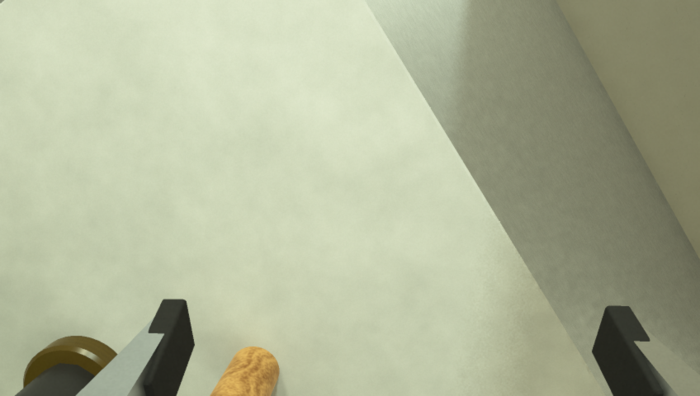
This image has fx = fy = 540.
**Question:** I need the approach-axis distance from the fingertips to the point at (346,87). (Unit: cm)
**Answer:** about 27.3cm

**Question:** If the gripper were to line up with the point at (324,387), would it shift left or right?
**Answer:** left

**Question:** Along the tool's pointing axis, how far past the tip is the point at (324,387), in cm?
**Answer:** about 20.3cm

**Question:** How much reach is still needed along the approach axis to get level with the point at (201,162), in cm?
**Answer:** about 26.6cm

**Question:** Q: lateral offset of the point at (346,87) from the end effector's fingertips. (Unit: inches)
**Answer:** left: 0.8in

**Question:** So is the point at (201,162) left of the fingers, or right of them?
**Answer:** left

